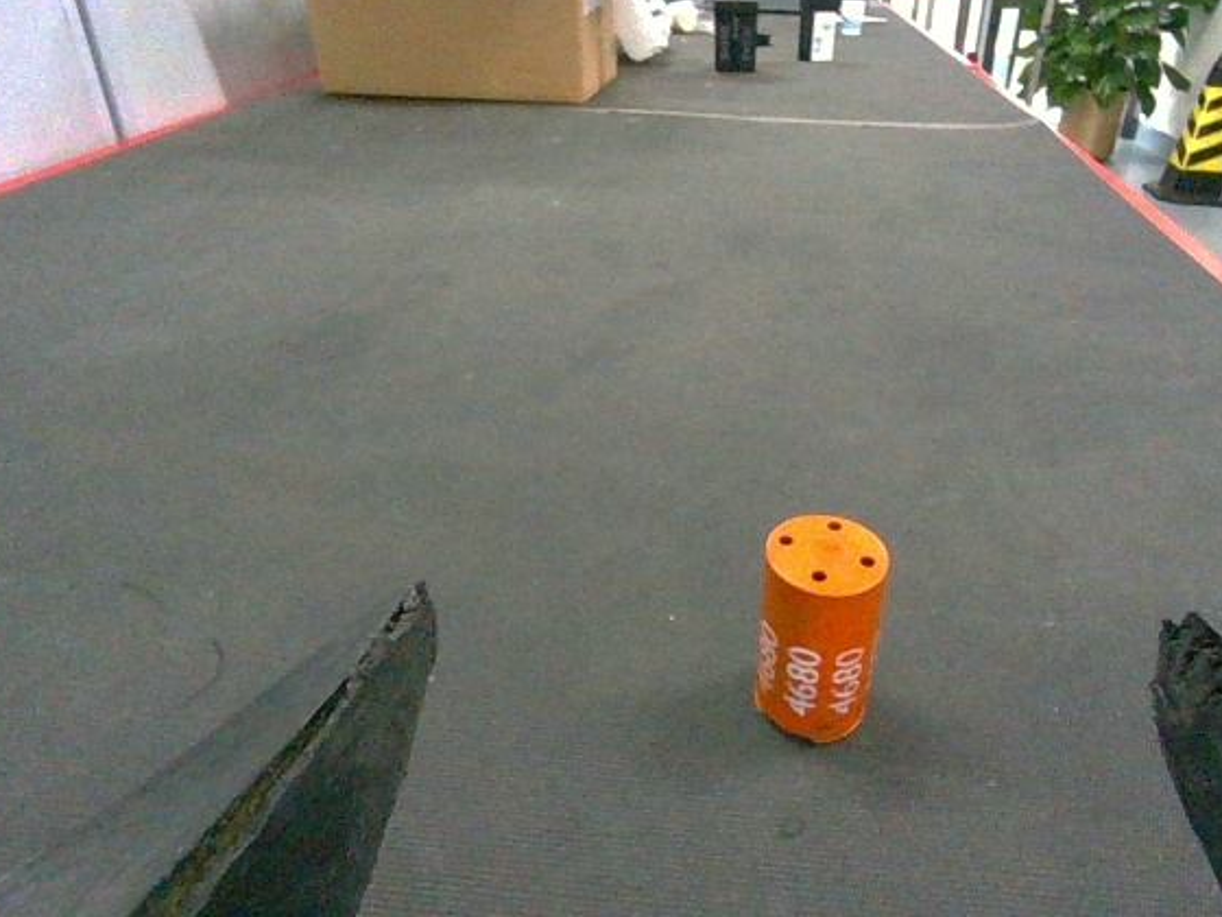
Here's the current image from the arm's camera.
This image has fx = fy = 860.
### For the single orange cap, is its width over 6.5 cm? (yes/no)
no

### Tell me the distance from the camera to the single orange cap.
around 30.8 cm

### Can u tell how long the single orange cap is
around 8.8 cm

